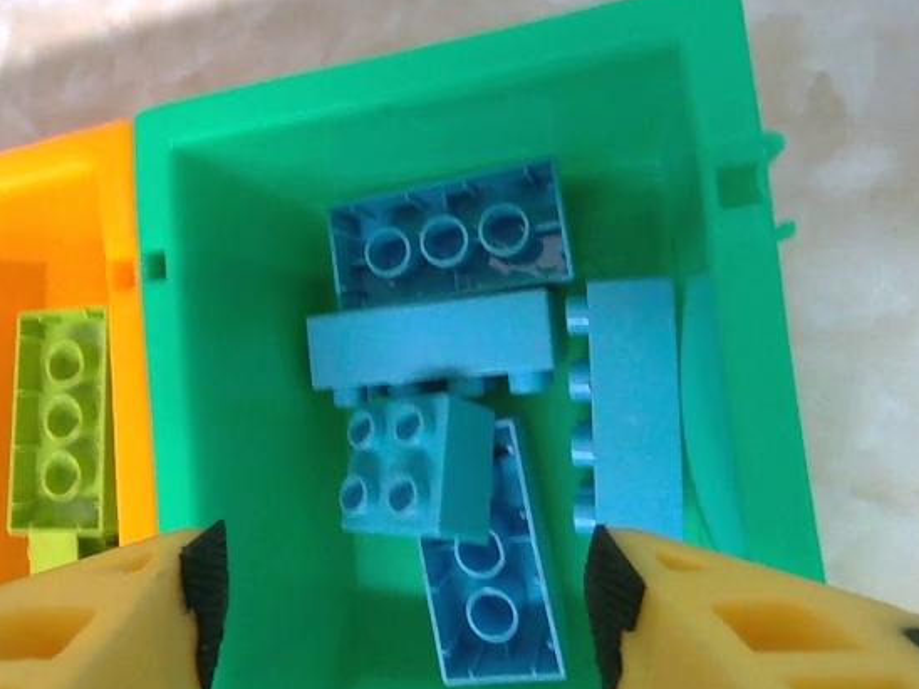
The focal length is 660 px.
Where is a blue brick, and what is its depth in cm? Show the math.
Position in the image: (488, 589)
Edges: (424, 566), (539, 548)
Size in pixels = sqrt((539 - 424)^2 + (566 - 548)^2) = 116 px
True size: about 3.0 cm
Distance from the camera = focal length * true size / size in pixels = 660 * 3.0 / 116 = 17.1 cm
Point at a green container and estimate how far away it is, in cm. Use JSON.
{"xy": [629, 91], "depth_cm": 12.6}
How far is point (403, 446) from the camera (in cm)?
15.9
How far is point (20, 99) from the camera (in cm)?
26.1
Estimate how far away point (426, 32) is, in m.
0.20
